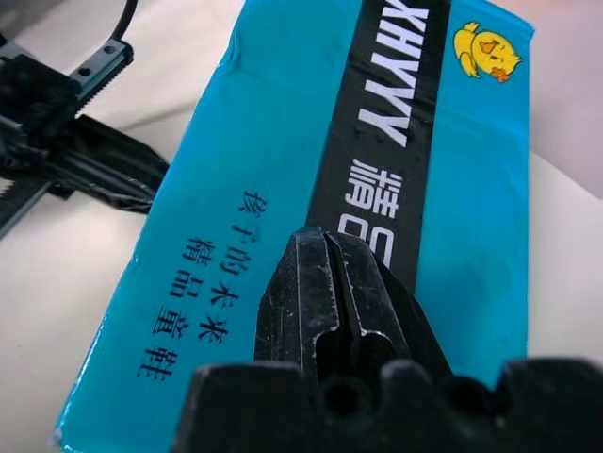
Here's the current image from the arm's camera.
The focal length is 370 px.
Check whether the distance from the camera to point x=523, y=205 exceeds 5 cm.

Yes.

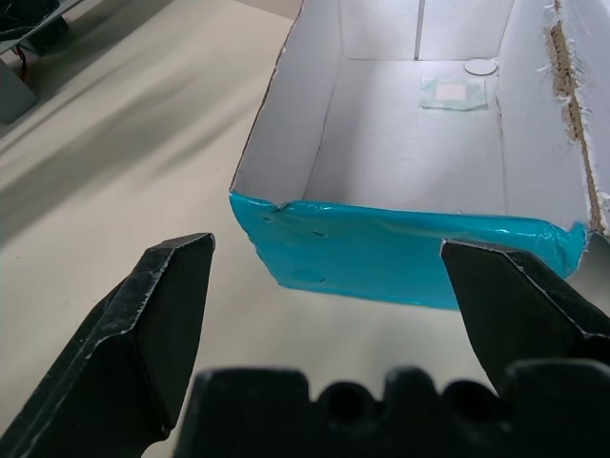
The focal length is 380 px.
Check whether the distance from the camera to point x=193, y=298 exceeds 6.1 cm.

Yes.

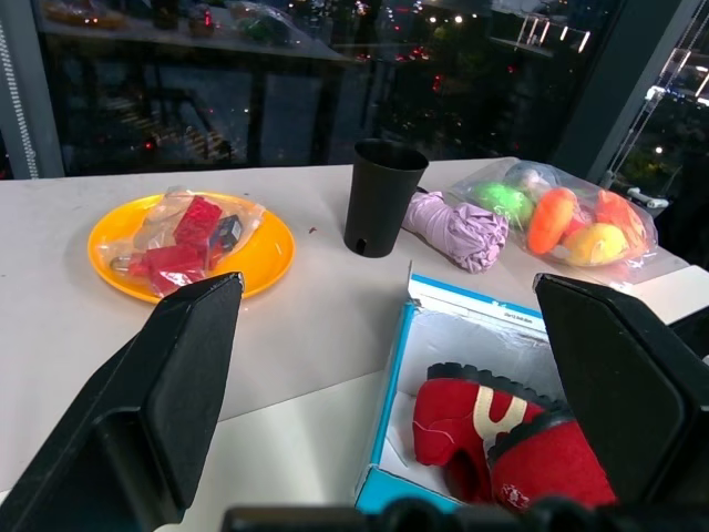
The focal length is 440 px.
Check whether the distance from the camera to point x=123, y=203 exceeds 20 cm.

Yes.

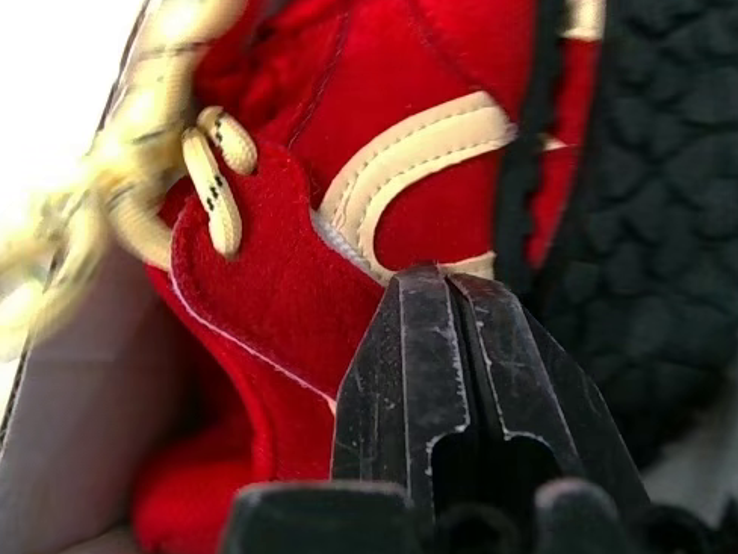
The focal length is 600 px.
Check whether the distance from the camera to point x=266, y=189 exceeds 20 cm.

No.

